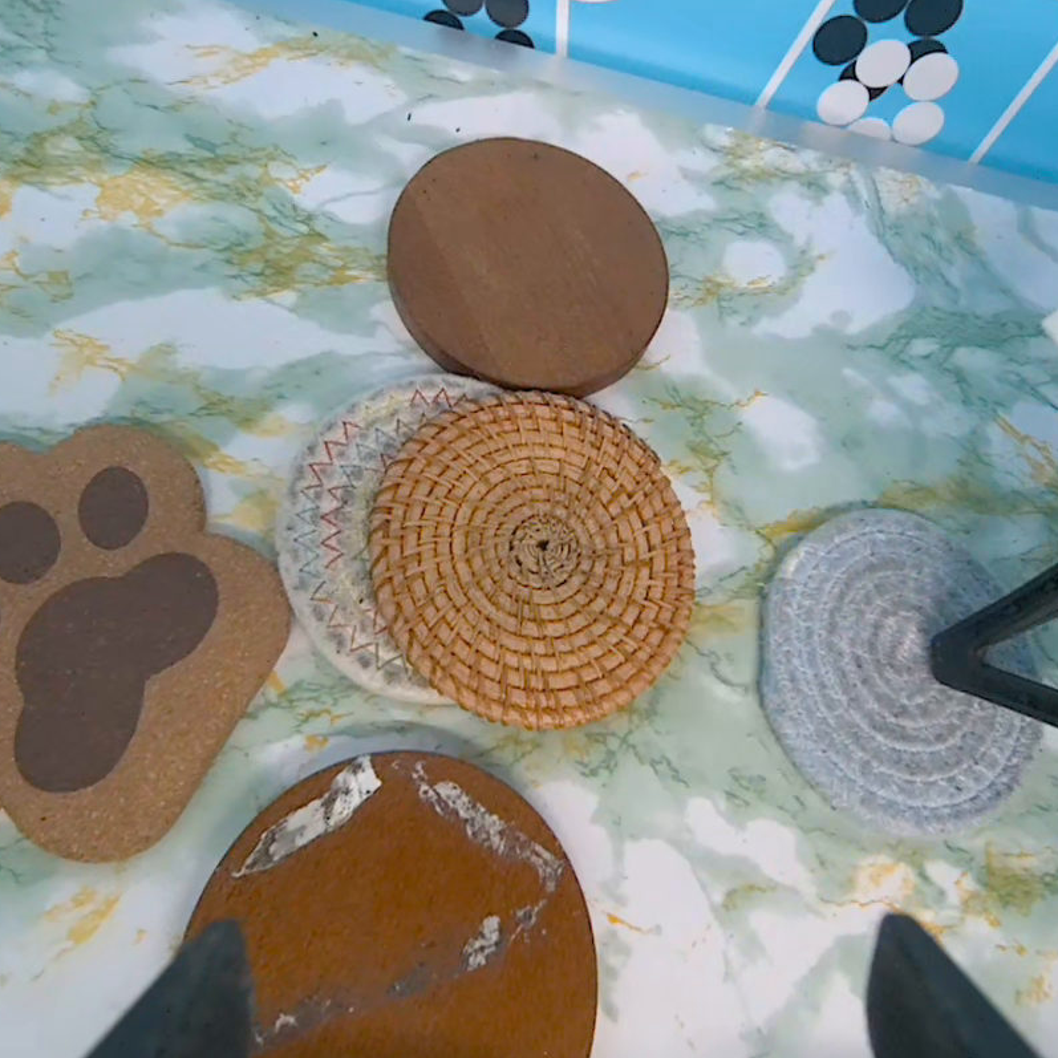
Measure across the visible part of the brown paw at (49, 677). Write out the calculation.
Actual size ≈ 11.3 cm
Edges: (26, 449), (68, 857)
Size in pixels = √((68 - 26)² + (857 - 449)²) = 410 px
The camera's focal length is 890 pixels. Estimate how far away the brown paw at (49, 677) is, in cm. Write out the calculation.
Distance = focal length × actual size / size in pixels = 890 × 11.3 / 410 = 24.5 cm
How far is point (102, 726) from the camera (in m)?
0.247
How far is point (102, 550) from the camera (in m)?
0.266
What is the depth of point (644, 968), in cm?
25.7
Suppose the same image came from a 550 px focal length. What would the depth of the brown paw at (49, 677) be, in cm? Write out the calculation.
Distance = focal length × actual size / size in pixels = 550 × 11.3 / 410 = 15.2 cm
